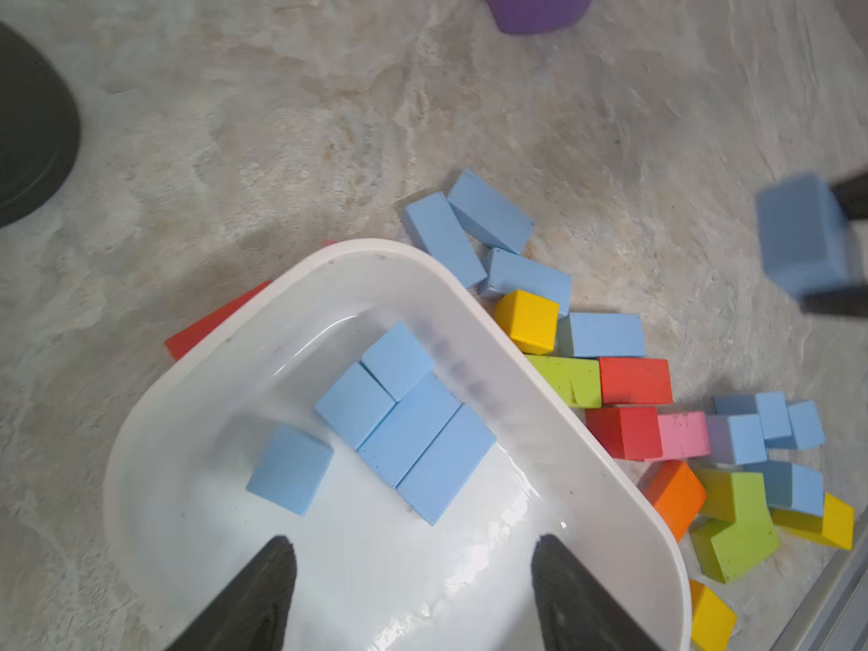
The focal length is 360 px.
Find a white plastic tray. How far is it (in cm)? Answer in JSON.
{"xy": [371, 251], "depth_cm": 15.8}
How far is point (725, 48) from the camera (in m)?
0.358
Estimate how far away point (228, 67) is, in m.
0.221
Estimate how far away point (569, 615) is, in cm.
7.1
